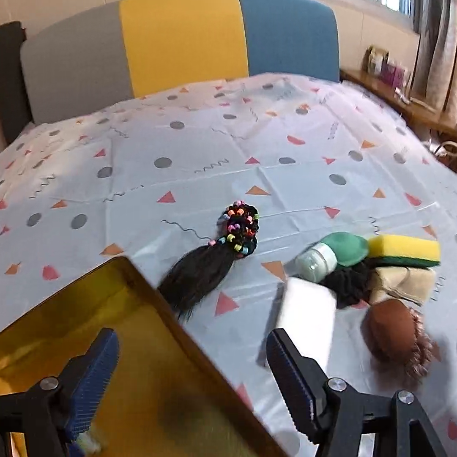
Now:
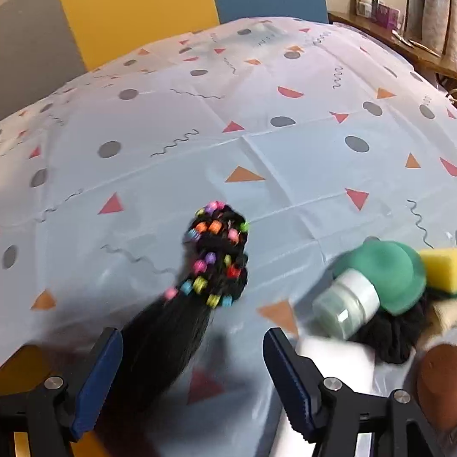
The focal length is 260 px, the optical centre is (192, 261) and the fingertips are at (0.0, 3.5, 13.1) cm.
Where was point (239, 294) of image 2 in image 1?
[251, 250]
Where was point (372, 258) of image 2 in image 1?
[334, 237]
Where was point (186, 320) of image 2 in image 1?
[218, 259]
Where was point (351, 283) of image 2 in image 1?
[320, 249]
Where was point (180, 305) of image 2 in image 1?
[216, 250]
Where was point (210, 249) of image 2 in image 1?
[237, 221]
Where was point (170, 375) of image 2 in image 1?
[204, 291]
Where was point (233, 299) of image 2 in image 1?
[248, 252]
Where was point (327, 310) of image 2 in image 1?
[305, 262]
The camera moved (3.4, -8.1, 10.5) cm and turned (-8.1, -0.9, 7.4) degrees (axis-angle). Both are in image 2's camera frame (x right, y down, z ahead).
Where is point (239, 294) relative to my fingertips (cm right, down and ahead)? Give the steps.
In image 1: (251, 250)
Lens distortion: small
With the camera's turn undone = (251, 250) rotated by (8.1, 0.9, -7.4) degrees = (252, 205)
Parallax in y = 205 - 294 = -89 px
Pixels from centre = 205 - 261 = -56 px
Depth = (focal length · move down - pixels from centre · move ahead) / parallax = (260 · (-8.1) - (-56) · 10.5) / (-89) = (-2106 - (-588)) / (-89) = -1518 / (-89) = 17.1 cm
Right of the camera = (x - centre x) · depth / focal length = (239 - 192) · 17.1 / 260 = 3.1 cm
Down from the camera = (y - centre y) · depth / focal length = (294 - 261) · 17.1 / 260 = 2.2 cm
From the fingertips = (right, down, depth) - fingertips = (3.1, 2.2, 17.1) - (0.0, 3.5, 13.1) = (3.1, -1.3, 4.0) cm
Between the fingers? no
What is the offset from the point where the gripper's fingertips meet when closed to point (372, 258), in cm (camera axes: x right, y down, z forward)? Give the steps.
In image 1: (334, 237)
Lens distortion: too large to triangulate
Estimated depth ≈ 14.6 cm
Right of the camera ≈ 12.3 cm
Down from the camera ≈ -0.2 cm
From the fingertips = (right, down, depth) - fingertips = (12.3, -0.2, 14.6) - (0.0, 3.5, 13.1) = (12.3, -3.7, 1.5) cm
Between the fingers? no
